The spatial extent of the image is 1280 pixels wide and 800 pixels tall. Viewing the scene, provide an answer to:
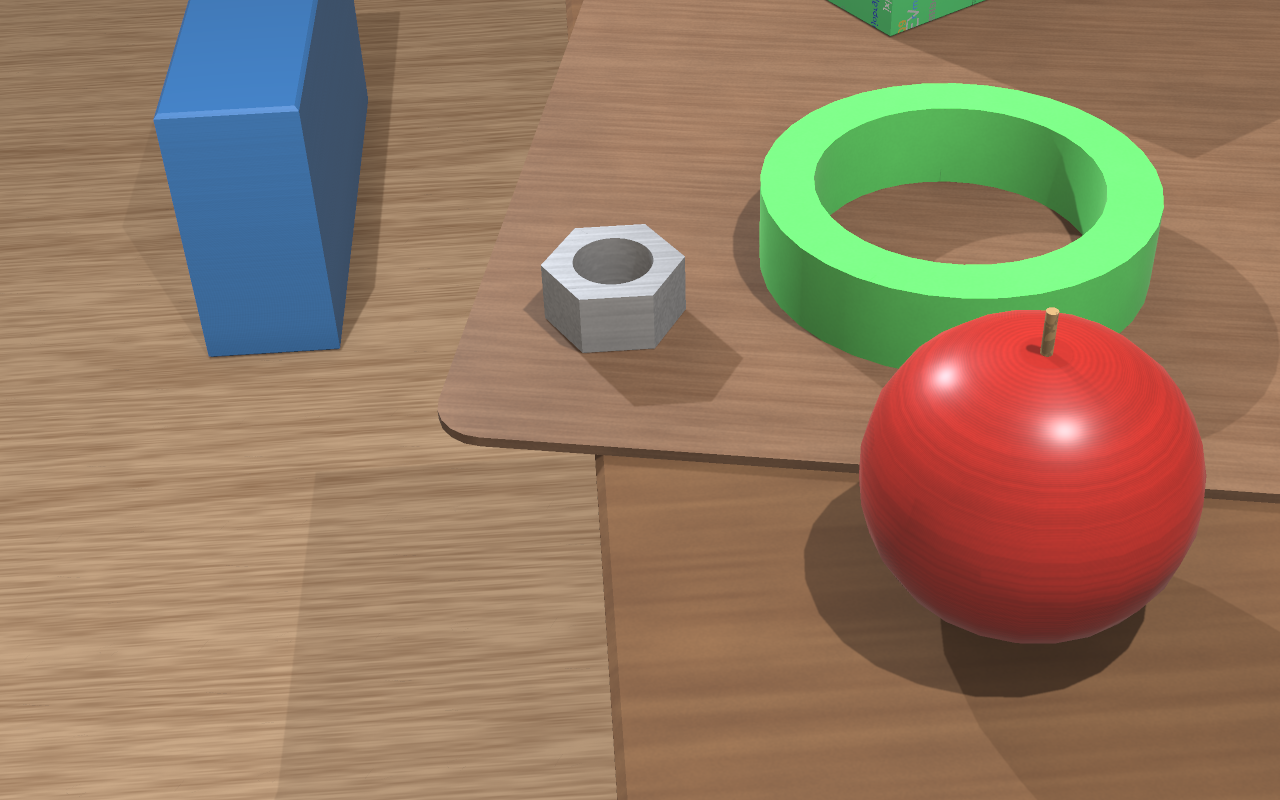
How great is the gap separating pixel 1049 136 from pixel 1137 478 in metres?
0.174

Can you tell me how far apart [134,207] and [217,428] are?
0.438 m

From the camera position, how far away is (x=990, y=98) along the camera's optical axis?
498mm

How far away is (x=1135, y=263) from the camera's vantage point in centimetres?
44.1

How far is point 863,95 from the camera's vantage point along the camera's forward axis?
0.502 metres

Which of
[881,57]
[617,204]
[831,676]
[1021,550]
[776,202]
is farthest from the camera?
[881,57]

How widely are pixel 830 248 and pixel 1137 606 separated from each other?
13.1cm

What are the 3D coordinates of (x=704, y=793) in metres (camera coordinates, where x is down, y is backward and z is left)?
(0.077, -0.348, -0.013)

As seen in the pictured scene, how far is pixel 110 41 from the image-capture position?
2.382 metres

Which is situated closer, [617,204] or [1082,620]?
[1082,620]

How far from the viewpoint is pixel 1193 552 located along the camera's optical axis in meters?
0.395

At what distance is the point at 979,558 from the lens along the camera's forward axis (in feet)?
1.118

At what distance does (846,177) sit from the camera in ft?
1.630

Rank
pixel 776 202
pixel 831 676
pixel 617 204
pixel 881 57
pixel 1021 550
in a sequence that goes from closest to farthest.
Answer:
pixel 1021 550, pixel 831 676, pixel 776 202, pixel 617 204, pixel 881 57

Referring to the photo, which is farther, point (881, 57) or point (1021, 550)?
point (881, 57)

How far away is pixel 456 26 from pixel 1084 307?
2038 millimetres

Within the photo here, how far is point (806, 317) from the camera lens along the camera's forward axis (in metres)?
0.455

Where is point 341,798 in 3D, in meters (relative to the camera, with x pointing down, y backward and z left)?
(0.312, -1.390, 0.234)

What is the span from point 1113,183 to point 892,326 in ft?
0.252

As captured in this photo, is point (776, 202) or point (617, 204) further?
point (617, 204)

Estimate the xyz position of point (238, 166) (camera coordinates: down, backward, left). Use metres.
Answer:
(-0.222, -1.690, 0.382)

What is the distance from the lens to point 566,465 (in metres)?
1.687

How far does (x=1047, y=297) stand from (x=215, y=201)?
1.392 metres
